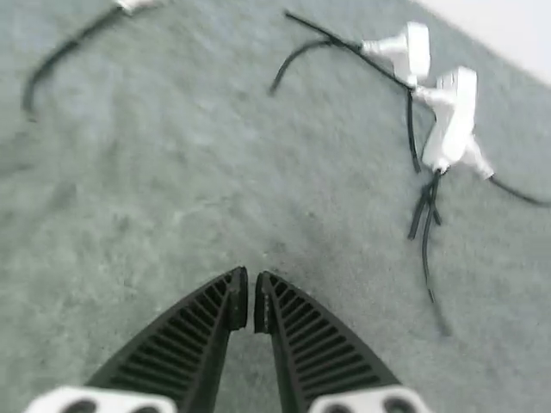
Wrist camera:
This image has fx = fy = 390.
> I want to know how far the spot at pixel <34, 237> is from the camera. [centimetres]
18.7 cm
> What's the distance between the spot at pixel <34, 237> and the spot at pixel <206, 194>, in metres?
0.089 m
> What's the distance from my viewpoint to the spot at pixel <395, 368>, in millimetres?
243 mm
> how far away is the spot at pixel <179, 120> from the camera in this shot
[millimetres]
245 mm
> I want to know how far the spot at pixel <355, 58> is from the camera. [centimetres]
34.7 cm
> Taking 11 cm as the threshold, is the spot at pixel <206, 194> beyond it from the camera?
Yes
